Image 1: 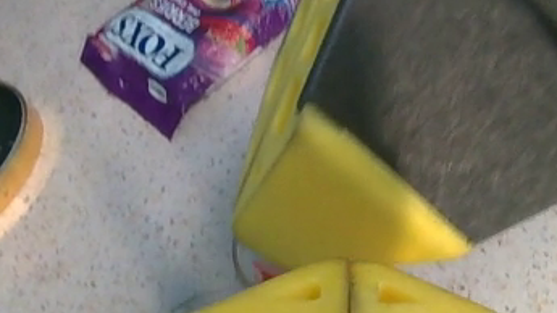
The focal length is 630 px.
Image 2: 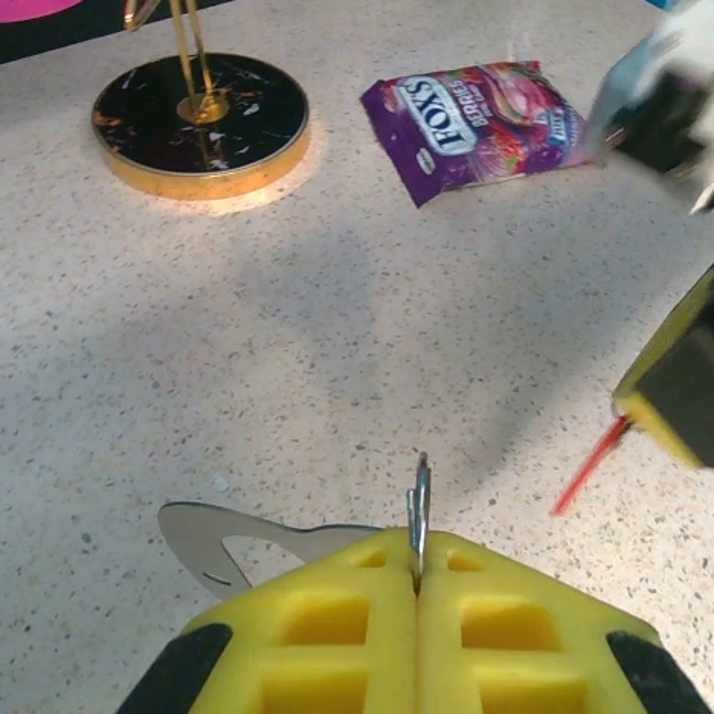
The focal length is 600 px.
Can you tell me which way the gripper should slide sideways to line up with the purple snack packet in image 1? left
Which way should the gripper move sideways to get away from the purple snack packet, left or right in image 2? left
